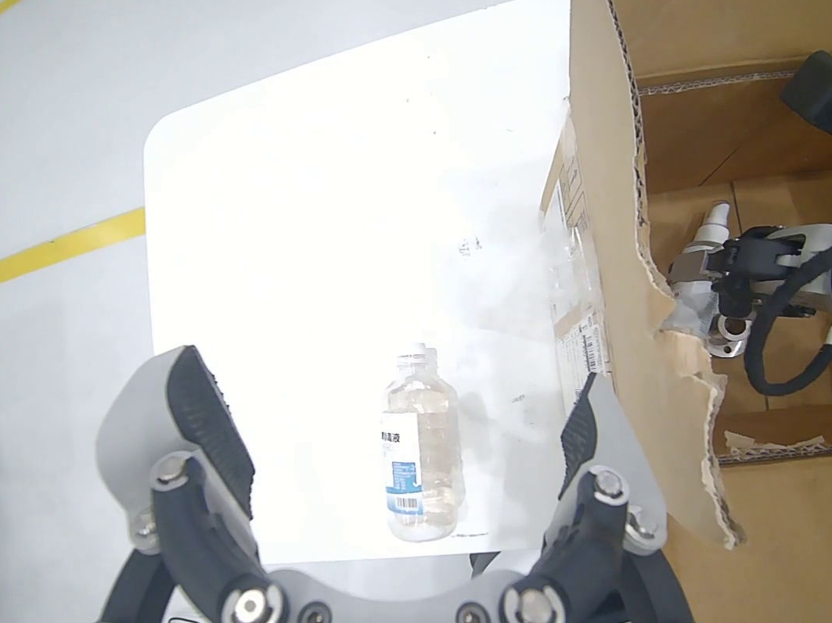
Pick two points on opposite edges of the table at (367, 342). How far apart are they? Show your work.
Physical span ≈ 60.2 cm
Edges: (355, 49), (376, 558)
Span in pixels = √((376 − 355)² + (558 − 49)²) = 509 px
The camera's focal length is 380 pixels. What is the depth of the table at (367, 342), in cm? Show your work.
Distance from the camera = focal length × physical span ÷ span in pixels = 380 × 60.2 ÷ 509 = 44.9 cm
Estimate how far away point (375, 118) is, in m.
0.431
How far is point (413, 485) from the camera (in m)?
0.252
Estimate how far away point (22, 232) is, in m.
1.324
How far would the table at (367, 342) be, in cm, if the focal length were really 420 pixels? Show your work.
Distance from the camera = focal length × physical span ÷ span in pixels = 420 × 60.2 ÷ 509 = 49.7 cm
